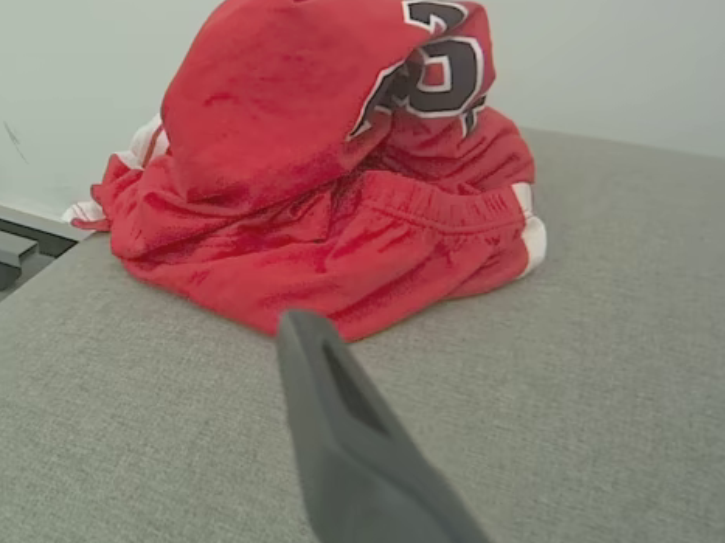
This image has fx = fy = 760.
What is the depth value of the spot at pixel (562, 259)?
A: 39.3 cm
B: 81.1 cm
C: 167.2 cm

A

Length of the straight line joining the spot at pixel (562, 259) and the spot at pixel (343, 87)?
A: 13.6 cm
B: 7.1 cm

A

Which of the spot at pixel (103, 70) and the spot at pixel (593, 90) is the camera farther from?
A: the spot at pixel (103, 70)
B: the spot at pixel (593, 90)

A

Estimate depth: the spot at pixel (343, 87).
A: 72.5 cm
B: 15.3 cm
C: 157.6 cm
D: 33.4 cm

D

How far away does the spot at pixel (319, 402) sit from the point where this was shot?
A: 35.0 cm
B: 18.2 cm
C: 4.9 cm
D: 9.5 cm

D

